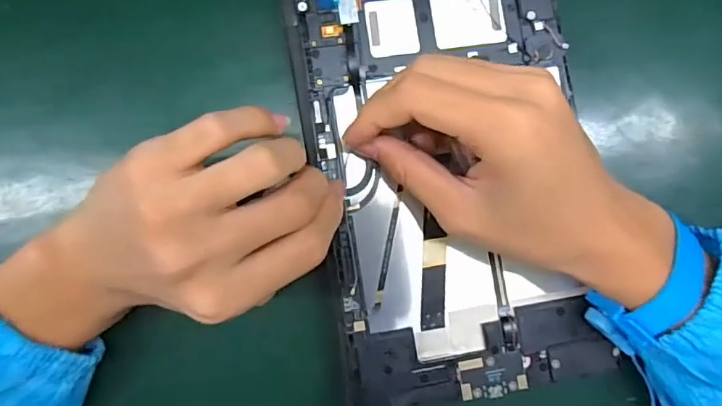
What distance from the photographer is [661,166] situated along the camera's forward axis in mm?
316

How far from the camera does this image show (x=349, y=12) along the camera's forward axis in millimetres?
273

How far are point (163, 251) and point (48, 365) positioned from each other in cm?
10.5

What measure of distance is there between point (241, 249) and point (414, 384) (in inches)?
5.08

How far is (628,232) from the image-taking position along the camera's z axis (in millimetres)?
237

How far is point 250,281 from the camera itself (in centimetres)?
21.6

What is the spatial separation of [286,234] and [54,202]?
0.517 feet

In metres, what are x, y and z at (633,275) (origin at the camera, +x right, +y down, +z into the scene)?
(0.129, 0.034, 0.238)

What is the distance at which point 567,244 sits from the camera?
23.0 cm

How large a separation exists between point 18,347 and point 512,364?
0.245 m

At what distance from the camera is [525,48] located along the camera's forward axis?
28.0 centimetres

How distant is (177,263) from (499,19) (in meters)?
0.216

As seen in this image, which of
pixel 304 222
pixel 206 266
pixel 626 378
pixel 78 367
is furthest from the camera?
pixel 626 378

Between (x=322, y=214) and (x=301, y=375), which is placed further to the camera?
(x=301, y=375)

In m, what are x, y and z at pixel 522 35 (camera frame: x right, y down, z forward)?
(0.093, -0.097, 0.281)

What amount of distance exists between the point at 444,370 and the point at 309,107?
0.531 ft

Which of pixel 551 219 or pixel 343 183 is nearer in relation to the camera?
pixel 551 219

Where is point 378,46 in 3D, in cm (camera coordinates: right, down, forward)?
(1.0, -8.9, 27.7)

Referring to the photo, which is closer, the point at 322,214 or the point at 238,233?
the point at 238,233

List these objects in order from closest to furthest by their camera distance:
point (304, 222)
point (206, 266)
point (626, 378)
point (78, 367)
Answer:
point (206, 266)
point (304, 222)
point (78, 367)
point (626, 378)

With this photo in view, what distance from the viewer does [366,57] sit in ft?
0.902

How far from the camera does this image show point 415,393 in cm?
27.8

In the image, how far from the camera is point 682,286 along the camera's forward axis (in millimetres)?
246
